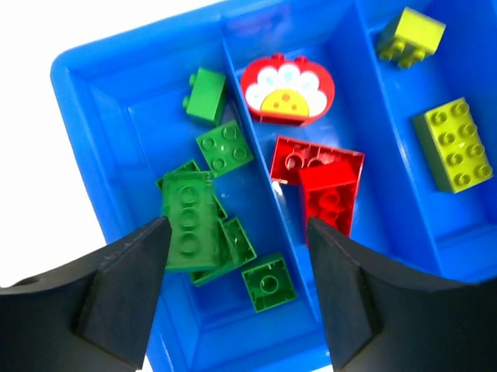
**Question:** Does hugging the right side of the frame give more or less clearance from the blue tray at pixel x=121, y=84 than hugging the left side? Answer in JSON.
**Answer:** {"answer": "more"}

**Question:** Reading the image from its right edge, does the yellow-green brick at pixel x=446, y=128 come later than the green brick at pixel x=223, y=146? Answer in JSON.
**Answer:** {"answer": "no"}

**Question:** Answer true or false: the yellow-green brick at pixel x=446, y=128 is to the right of the green brick at pixel x=223, y=146. Answer in JSON.
**Answer:** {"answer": "true"}

